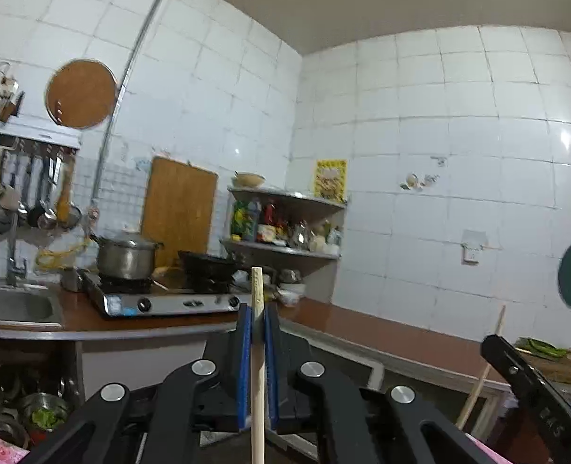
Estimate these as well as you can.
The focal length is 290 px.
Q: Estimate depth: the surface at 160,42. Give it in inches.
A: Around 49.8in
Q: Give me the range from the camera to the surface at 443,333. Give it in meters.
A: Around 1.345m
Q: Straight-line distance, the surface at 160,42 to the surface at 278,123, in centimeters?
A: Around 105.5cm
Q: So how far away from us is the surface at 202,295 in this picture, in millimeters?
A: Around 1093mm
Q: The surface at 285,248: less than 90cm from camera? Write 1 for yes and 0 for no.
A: 0
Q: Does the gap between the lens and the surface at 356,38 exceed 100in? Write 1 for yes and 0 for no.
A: 0
